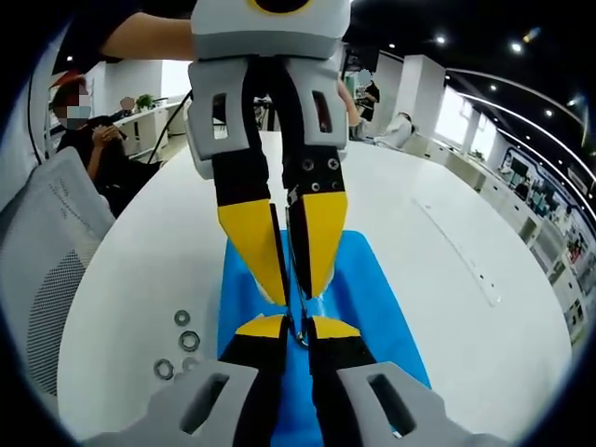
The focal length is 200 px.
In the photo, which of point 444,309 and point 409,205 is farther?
point 409,205

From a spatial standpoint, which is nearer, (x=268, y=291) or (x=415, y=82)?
(x=268, y=291)

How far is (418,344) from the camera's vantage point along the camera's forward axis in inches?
5.73

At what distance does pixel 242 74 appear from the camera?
0.236 ft

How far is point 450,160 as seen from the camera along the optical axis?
2.13m

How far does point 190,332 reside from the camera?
0.431 ft

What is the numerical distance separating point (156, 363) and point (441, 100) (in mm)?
5070

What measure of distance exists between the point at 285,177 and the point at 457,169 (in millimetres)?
3200

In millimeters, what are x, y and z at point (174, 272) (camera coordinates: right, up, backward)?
(-132, -47, -174)

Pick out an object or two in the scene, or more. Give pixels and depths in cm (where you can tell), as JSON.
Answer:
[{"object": "grey mesh chair", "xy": [42, 278]}, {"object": "tweezers", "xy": [296, 264], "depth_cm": 9.0}]

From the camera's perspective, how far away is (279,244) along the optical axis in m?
0.08

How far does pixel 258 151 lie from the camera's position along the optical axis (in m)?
0.08

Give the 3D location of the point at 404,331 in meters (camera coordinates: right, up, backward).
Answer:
(0.072, -0.072, -0.108)

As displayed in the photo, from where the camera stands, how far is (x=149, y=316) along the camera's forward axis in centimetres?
13.0

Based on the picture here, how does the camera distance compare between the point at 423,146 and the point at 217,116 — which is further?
the point at 423,146

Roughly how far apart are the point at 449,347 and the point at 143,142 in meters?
3.88

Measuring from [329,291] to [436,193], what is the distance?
48.1 cm

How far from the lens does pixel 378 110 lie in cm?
358.3
